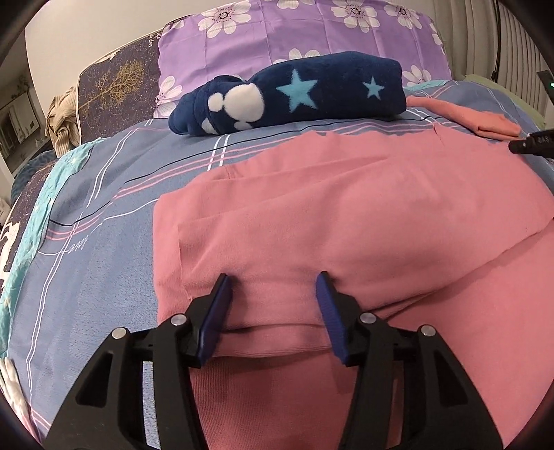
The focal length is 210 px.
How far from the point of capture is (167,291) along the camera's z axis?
0.373 feet

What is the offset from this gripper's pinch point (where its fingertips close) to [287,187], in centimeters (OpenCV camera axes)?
(1.0, -6.4, 3.3)

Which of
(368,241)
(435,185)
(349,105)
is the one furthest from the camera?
(349,105)

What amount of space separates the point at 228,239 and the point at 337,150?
0.429 ft

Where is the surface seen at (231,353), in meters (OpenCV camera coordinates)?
(-0.021, 0.063, 0.090)

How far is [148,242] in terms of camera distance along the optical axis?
0.527ft

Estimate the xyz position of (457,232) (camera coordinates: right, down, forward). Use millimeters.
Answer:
(127, 5, 108)

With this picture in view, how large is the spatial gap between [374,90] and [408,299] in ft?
0.77

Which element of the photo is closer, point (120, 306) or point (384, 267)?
point (384, 267)

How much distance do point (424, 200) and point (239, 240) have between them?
0.13 m

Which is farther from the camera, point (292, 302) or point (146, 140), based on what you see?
point (146, 140)

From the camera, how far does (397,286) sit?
0.10 meters

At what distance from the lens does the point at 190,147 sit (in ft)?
0.92

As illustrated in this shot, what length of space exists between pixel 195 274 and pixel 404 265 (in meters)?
0.12

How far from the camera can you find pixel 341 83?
0.21 metres

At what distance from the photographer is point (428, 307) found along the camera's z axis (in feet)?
0.28

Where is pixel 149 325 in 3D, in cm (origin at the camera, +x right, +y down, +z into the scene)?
(-8.2, 6.5, 11.0)

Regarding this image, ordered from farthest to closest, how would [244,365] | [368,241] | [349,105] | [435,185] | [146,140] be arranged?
[146,140], [349,105], [435,185], [368,241], [244,365]

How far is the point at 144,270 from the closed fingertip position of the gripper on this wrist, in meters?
0.10

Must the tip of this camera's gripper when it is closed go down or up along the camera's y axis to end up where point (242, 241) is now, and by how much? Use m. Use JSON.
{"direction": "up", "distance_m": 0.026}

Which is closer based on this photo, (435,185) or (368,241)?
(368,241)

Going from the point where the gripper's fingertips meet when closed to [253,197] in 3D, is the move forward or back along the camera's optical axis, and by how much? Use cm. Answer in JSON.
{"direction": "forward", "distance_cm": 3.0}

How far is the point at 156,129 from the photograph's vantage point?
1.543 feet

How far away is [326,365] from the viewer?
82 mm

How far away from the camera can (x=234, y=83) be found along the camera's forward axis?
26.2cm

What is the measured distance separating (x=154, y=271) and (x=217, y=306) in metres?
0.07

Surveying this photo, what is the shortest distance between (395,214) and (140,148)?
1.607ft
